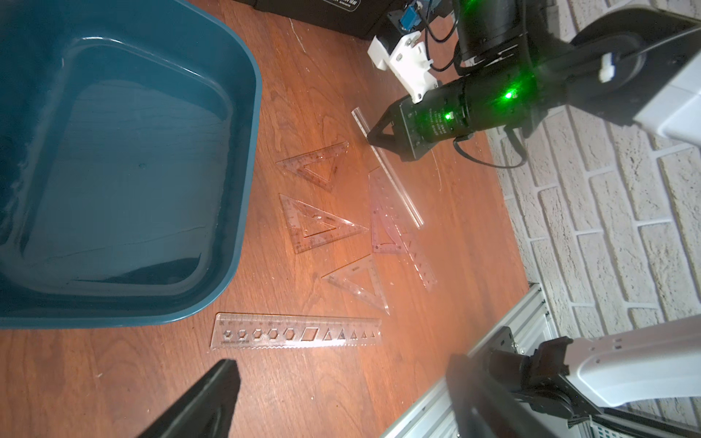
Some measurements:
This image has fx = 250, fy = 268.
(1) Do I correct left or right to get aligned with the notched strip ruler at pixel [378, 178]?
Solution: right
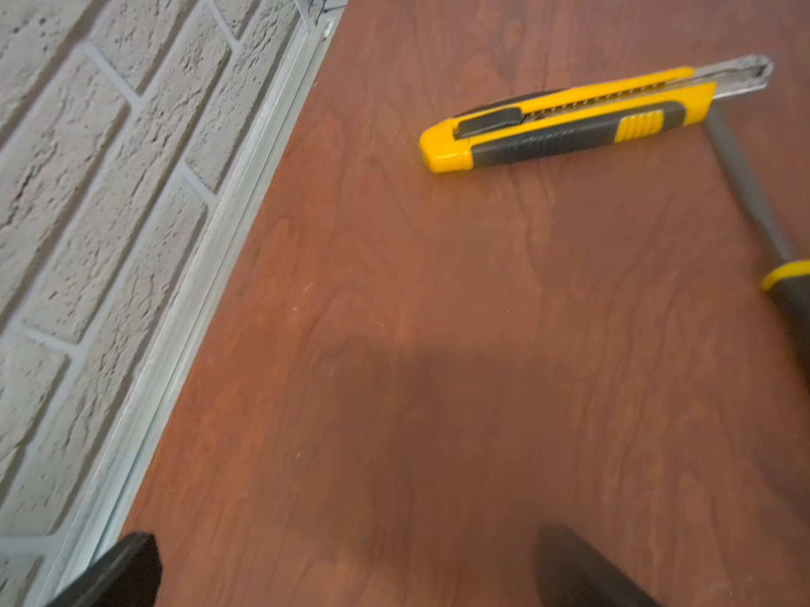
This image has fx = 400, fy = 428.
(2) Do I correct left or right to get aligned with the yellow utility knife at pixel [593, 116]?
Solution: right
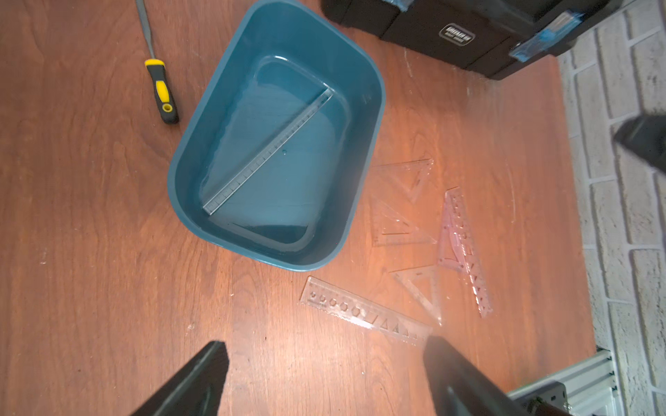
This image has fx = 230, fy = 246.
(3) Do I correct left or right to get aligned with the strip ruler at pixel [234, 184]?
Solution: left
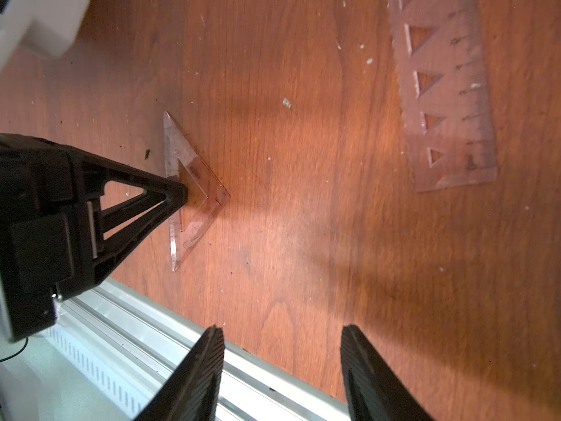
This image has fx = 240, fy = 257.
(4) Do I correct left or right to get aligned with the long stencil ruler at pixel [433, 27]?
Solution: right
